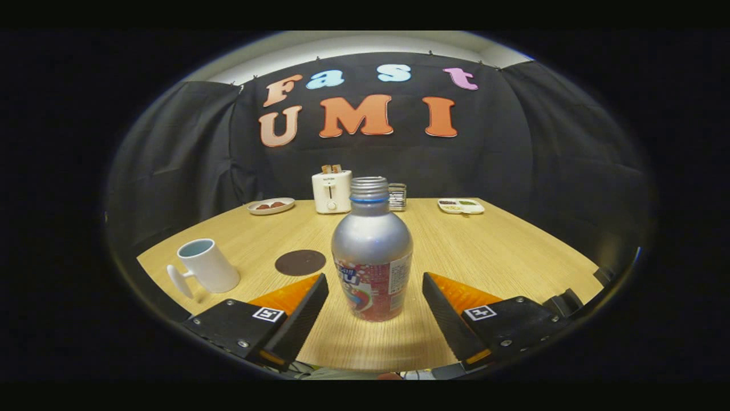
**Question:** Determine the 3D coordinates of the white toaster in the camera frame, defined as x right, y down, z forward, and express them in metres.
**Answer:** (-0.139, -0.068, 0.647)

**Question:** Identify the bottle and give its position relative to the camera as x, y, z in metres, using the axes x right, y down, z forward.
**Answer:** (0.002, 0.039, 0.139)

